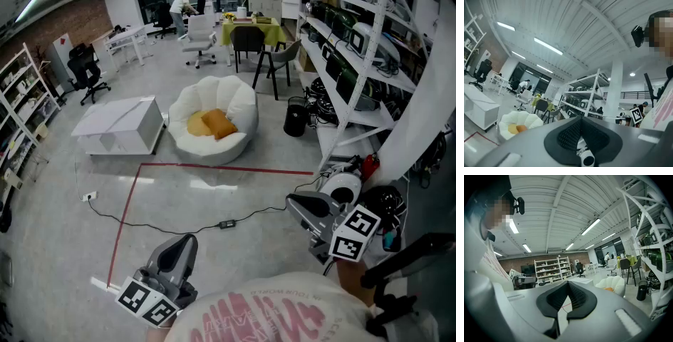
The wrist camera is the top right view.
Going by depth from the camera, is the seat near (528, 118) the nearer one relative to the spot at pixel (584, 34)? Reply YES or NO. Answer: YES
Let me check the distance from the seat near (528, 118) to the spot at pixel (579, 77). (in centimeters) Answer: Estimated: 372.1 centimeters.
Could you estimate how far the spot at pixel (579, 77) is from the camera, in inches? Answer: I'd say 171.2 inches.
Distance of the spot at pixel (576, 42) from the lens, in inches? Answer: Close to 74.5 inches.
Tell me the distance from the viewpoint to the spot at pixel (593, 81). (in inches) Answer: It's 68.9 inches away.
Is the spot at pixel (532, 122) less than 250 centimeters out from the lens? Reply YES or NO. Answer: YES
